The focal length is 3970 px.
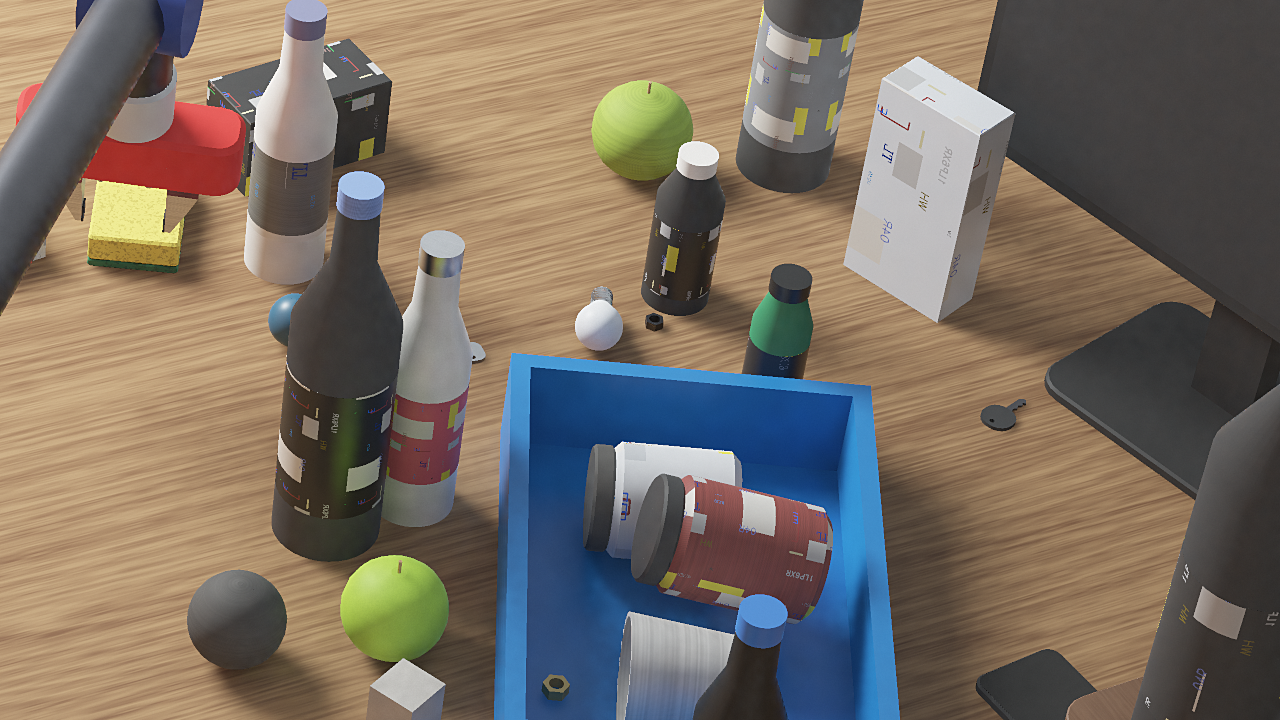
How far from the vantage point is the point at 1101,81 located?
2.938 metres

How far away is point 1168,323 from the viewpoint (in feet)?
10.049

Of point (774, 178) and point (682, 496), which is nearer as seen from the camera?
point (682, 496)

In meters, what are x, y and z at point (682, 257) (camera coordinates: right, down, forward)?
(0.032, -0.077, 2.972)

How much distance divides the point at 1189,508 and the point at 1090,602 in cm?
14.0

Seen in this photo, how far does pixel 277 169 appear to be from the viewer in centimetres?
290.9

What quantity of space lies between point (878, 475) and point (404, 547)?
0.336 meters

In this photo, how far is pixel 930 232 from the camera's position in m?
3.004

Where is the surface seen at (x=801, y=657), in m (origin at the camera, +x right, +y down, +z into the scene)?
(0.111, 0.205, 2.735)

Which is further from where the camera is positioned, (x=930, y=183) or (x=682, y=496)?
(x=930, y=183)

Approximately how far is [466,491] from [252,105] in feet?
1.277

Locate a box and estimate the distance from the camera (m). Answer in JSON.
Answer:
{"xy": [928, 188], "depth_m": 2.985}

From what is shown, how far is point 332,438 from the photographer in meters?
2.678

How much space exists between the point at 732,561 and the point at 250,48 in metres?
0.762

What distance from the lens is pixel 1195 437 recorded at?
9.716ft

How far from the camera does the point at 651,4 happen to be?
3321 mm

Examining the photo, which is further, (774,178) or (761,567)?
(774,178)

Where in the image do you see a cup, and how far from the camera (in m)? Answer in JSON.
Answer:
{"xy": [666, 667], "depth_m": 2.602}

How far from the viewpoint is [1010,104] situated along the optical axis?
3.017 metres
